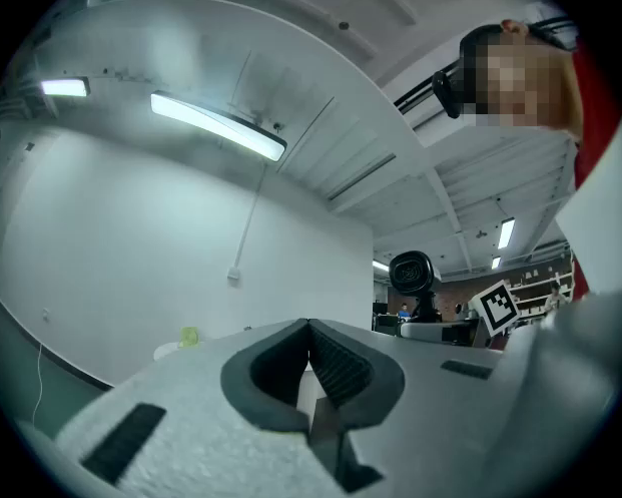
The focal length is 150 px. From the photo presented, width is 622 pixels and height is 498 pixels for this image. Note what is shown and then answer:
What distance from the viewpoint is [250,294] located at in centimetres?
126.3

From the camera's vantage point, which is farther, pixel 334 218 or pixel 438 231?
pixel 438 231

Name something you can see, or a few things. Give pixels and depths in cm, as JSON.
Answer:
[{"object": "hair dryer", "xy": [413, 274], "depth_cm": 20.5}]

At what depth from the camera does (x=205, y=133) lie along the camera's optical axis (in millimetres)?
1172

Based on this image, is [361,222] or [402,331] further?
[361,222]

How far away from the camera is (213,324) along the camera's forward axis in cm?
103.0

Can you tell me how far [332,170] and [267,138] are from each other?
896 mm

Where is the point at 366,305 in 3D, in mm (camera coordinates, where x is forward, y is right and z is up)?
(2093, 811, -828)

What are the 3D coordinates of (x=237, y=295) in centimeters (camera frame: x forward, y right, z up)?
(119.7, -62.7, -40.0)

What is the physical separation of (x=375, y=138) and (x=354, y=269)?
161.5 centimetres

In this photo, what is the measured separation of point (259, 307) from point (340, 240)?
1326 mm

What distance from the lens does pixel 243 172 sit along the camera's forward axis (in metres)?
1.46

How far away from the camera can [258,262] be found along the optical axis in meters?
1.37

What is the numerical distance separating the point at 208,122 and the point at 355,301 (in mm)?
2439

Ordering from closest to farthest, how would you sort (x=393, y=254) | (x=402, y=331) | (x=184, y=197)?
(x=402, y=331) < (x=184, y=197) < (x=393, y=254)

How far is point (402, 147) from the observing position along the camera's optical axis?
987mm

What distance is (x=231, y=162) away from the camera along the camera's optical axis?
1.39m

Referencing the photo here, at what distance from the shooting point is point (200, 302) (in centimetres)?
101.5
